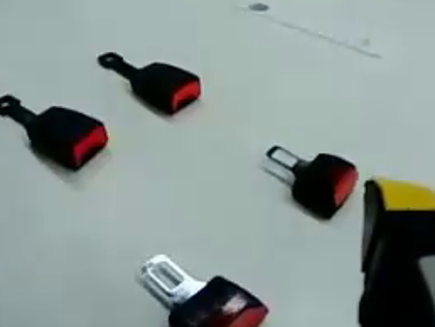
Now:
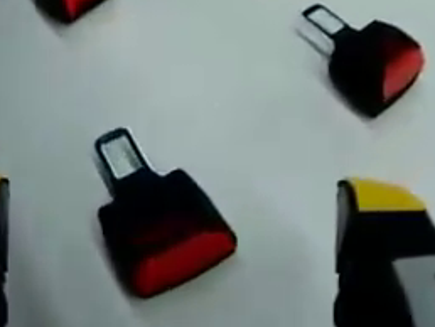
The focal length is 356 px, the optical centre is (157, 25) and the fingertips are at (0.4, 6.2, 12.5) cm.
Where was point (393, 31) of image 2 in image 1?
[335, 159]
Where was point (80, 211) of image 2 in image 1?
[149, 326]
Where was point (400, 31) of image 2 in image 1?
[340, 158]
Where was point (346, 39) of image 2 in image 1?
[302, 170]
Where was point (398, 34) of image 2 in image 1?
[339, 161]
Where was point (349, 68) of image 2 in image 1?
[307, 189]
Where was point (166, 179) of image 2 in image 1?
[213, 283]
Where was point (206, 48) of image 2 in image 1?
[197, 186]
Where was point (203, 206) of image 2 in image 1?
[242, 294]
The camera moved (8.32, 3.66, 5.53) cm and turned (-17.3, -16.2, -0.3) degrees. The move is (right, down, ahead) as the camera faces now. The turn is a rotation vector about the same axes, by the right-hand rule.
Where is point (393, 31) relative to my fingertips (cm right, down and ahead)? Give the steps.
Same point in image 1: (335, 159)
Lens distortion: significant, but it mostly cancels in the depth
Without the rotation = (335, 159) rotated by (17.3, 16.2, 0.3) degrees = (465, 61)
Shift in x = 465 − 393 = 72 px
Pixels from centre = 465 − 157 = 308 px
Depth = (focal length × move right − pixels from centre × move ahead) ÷ shift = (356 × 8.32 − 308 × 5.53) ÷ 72 = (2961.92 − 1703.24) ÷ 72 = 1258.68 ÷ 72 = 17.5 cm
Right of the camera ≈ 13.8 cm
Down from the camera ≈ 0.3 cm
From the fingertips = (right, down, depth) − fingertips = (13.8, 0.3, 17.5) − (0.4, 6.2, 12.5) = (13.4, -5.9, 5.0) cm
Is that point where the fingertips would close? no
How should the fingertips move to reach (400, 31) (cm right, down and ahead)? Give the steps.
Same point in image 1: (340, 158)
Lens distortion: significant, but it mostly cancels in the depth
Without the rotation = (340, 158) rotated by (17.3, 16.2, 0.3) degrees = (472, 61)
Shift in x = 472 − 400 = 72 px
Pixels from centre = 472 − 157 = 315 px
Depth = (focal length × move right − pixels from centre × move ahead) ÷ shift = (356 × 8.32 − 315 × 5.53) ÷ 72 = (2961.92 − 1741.95) ÷ 72 = 1219.97 ÷ 72 = 16.9 cm
Right of the camera ≈ 13.8 cm
Down from the camera ≈ 0.3 cm
From the fingertips = (right, down, depth) − fingertips = (13.8, 0.3, 16.9) − (0.4, 6.2, 12.5) = (13.4, -5.9, 4.4) cm
Is that point where the fingertips would close? no
